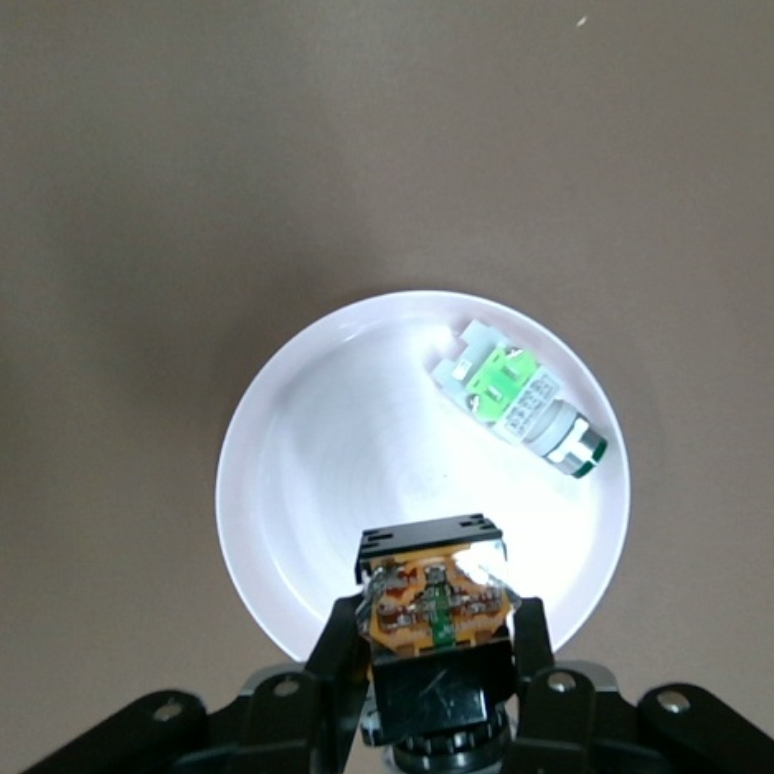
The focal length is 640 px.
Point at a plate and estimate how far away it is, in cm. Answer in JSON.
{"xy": [347, 441], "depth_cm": 29.4}
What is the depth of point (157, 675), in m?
0.289
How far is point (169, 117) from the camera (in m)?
0.283
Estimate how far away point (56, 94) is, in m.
0.277
